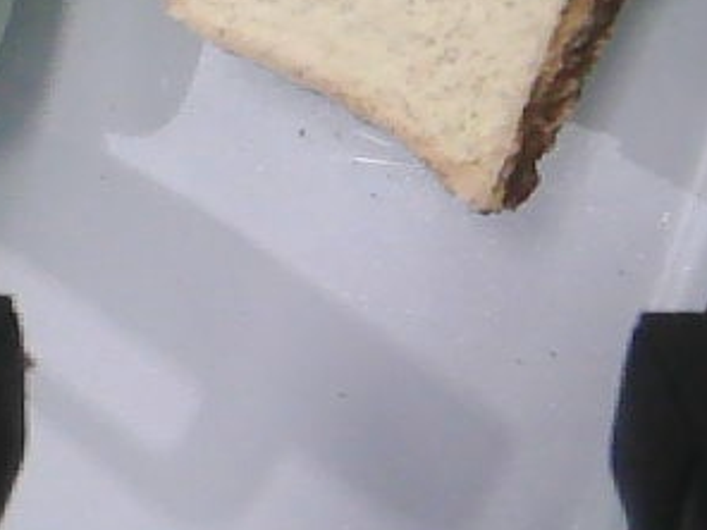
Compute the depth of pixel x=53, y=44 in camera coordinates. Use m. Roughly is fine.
About 0.33 meters.

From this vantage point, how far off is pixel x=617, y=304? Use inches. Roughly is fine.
About 9 inches.

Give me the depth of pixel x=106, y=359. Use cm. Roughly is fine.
About 34 centimeters.

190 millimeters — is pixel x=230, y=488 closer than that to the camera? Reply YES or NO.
NO.

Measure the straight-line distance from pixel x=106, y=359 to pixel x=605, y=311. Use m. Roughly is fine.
About 0.16 meters.

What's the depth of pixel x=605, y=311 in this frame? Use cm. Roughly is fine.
About 24 centimeters.

